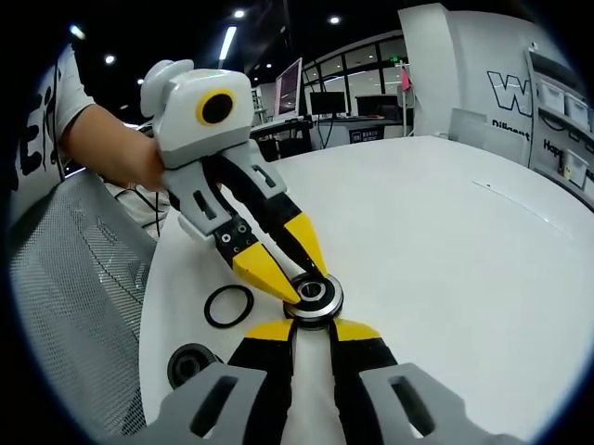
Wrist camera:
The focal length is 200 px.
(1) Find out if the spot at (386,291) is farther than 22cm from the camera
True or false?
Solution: False
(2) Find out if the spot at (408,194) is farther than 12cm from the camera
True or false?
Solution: True
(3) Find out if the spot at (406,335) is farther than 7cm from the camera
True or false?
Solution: True
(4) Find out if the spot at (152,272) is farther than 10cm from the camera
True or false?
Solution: True
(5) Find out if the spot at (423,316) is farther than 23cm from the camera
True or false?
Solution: False
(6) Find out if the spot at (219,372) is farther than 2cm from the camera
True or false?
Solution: True
